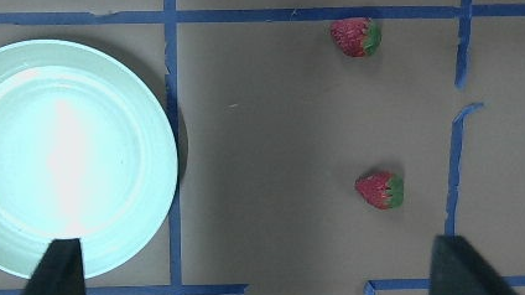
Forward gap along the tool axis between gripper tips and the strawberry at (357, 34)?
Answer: Roughly 294 millimetres.
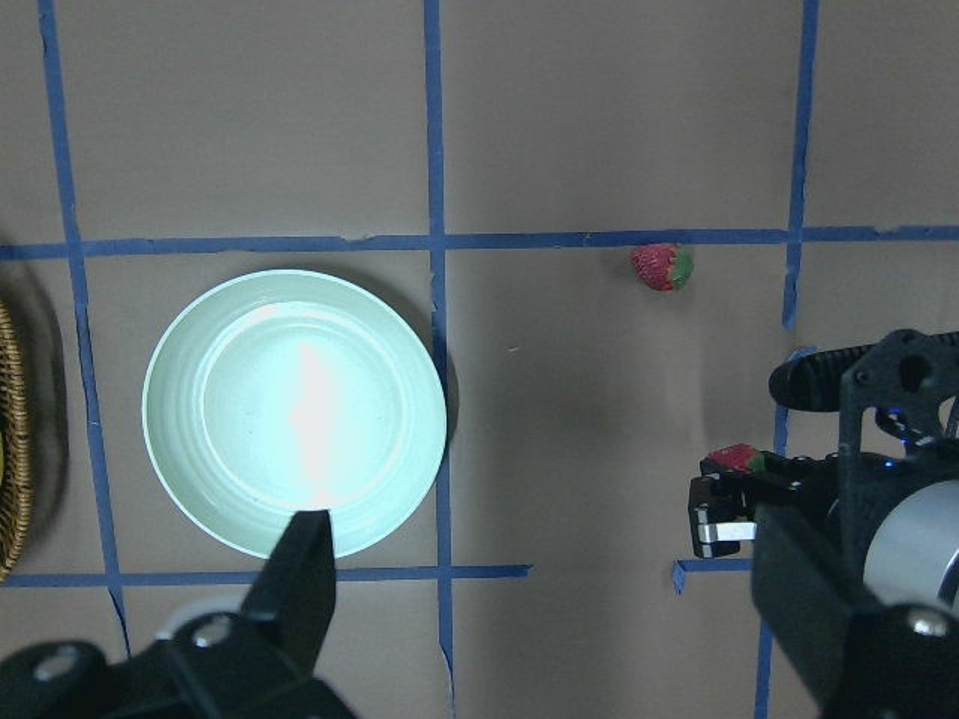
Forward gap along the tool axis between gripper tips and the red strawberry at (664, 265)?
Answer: Roughly 292 millimetres.
